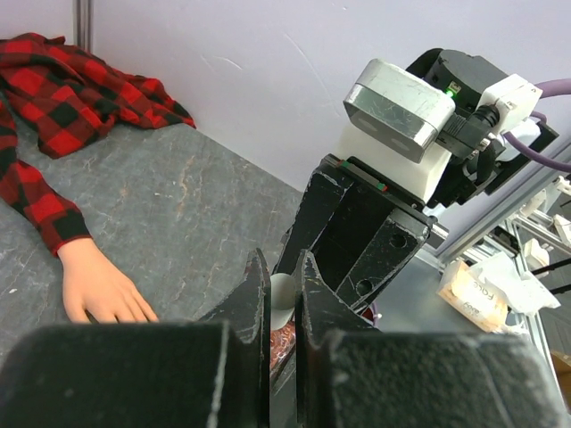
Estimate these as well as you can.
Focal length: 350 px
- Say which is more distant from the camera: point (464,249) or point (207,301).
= point (464,249)
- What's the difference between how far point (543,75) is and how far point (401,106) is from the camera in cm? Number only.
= 45.1
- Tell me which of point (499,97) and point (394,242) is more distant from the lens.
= point (394,242)
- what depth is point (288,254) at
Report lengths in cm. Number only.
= 20.4
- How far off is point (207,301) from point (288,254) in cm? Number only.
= 38.3
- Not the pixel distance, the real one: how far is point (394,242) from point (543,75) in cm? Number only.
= 62.0
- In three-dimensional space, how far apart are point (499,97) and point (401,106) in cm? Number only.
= 4.4
